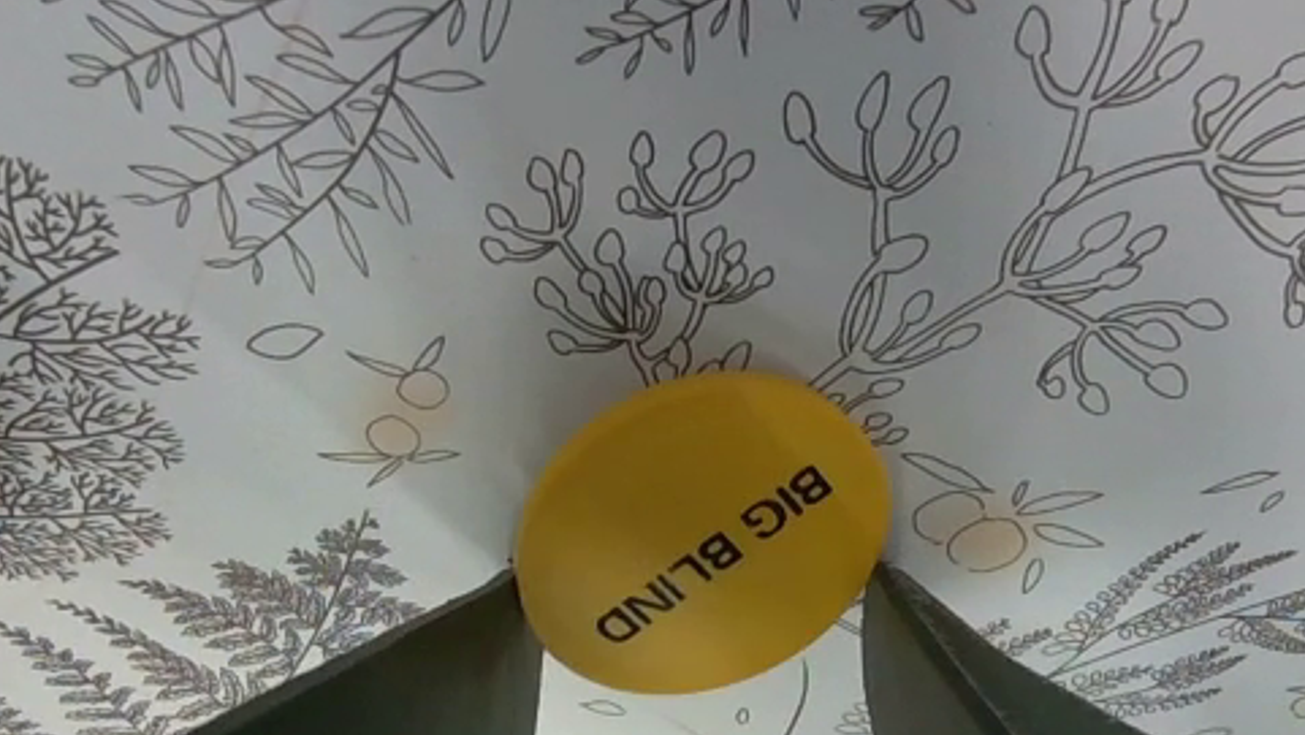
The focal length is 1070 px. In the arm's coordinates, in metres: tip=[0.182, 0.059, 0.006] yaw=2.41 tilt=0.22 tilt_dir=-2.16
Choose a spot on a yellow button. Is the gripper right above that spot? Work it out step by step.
Yellow button: at (704, 527)
Spot straight below the gripper: (699, 595)
Error right in the picture ≈ 0.001 m
Error up in the picture ≈ 0.018 m
Picture right, in the arm's axes = (cos(yaw), sin(yaw)) = (cos(2.41), sin(2.41)) = (-0.744, 0.668)
Picture up, in the arm's axes = (-sin(yaw), cos(yaw)) = (-0.668, -0.744)
Move = error right × picture right + error up × picture up = 0.001 × (-0.744, 0.668) + 0.018 × (-0.668, -0.744) = (-0.013, -0.013) m
Target = tip + move = (0.182, 0.059) + (-0.013, -0.013) = (0.169, 0.046) m
Length of the move = √((-0.013)² + (-0.013)²) = 0.018 m
Lined up (within 0.02 m)? 0.018 < 0.02, so yes
